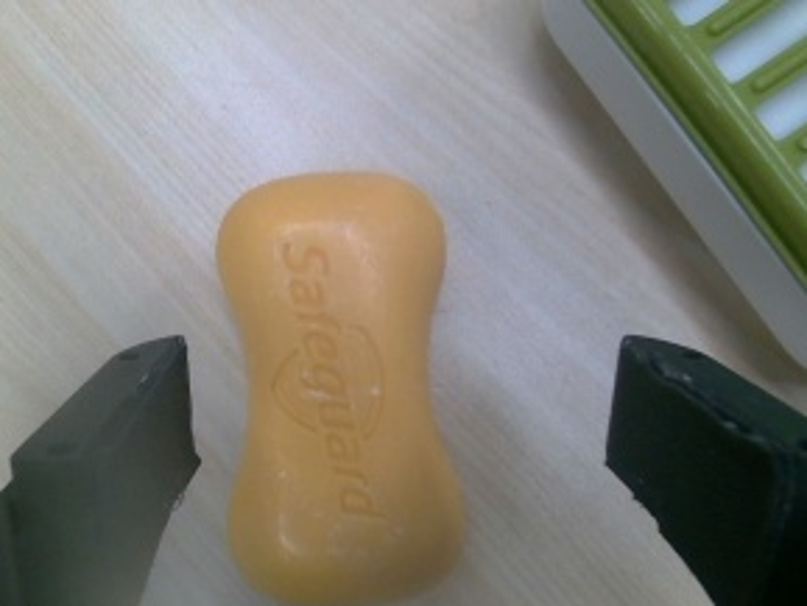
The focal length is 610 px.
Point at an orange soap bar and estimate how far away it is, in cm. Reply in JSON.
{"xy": [342, 389], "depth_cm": 12.2}
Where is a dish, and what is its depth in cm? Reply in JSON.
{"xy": [788, 168], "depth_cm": 11.7}
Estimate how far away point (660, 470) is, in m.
0.085
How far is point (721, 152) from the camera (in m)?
0.121
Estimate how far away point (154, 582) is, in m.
0.153
